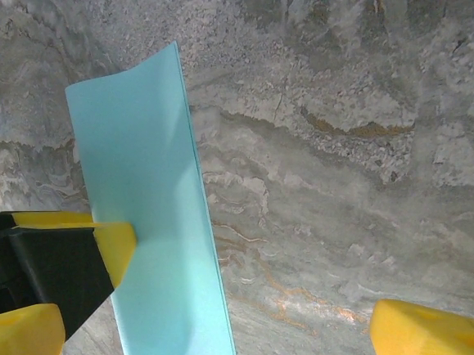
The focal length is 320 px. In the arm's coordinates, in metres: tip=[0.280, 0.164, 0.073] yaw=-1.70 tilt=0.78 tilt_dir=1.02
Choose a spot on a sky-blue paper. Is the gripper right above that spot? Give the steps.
Sky-blue paper: at (129, 114)
Going straight down, the gripper lands at: (308, 263)
Error right in the image ≈ -0.119 m
Error up in the image ≈ 0.071 m
Image right, in the arm's axes = (cos(yaw), sin(yaw)) = (cos(-1.70), sin(-1.70)) = (-0.129, -0.992)
Image up, in the arm's axes = (-sin(yaw), cos(yaw)) = (0.992, -0.129)
Move = error right * image right + error up * image up = -0.119 * (-0.129, -0.992) + 0.071 * (0.992, -0.129) = (0.086, 0.109) m
Target = tip + move = (0.280, 0.164) + (0.086, 0.109) = (0.366, 0.273) m
Distance to move = sqrt(0.086^2 + 0.109^2) = 0.139 m
Lined up (within 0.02 m)? 0.139 >= 0.02, so no
